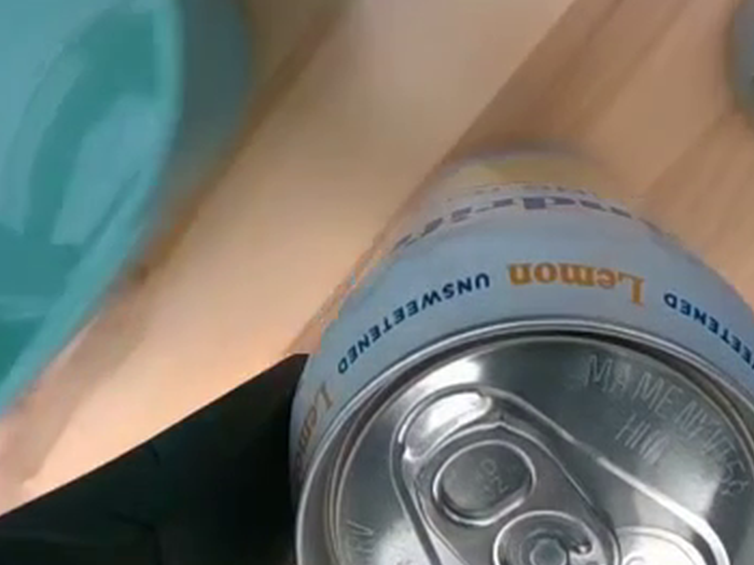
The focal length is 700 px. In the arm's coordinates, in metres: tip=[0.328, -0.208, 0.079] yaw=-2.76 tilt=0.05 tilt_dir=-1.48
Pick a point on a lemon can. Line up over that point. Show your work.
Lemon can: pixel (550, 453)
Where the gripper would land: (529, 387)
Offset right in the picture ≈ -0.001 m
Offset up in the picture ≈ 0.010 m, after correcting for the viewing angle (in raw pixels, the point is below the landing spot)
Picture right, in the arm's axes = (cos(yaw), sin(yaw)) = (cos(-2.76), sin(-2.76)) = (-0.928, -0.372)
Picture up, in the arm's axes = (-sin(yaw), cos(yaw)) = (0.372, -0.928)
Move = offset right × picture right + offset up × picture up = -0.001 × (-0.928, -0.372) + 0.010 × (0.372, -0.928) = (0.005, -0.009) m
New position = tip + move = (0.328, -0.208) + (0.005, -0.009) = (0.333, -0.217) m
Distance to move = √(0.005² + (-0.009)²) = 0.010 m
Lined up before moving (within 0.02 m)? 0.010 < 0.02, so yes
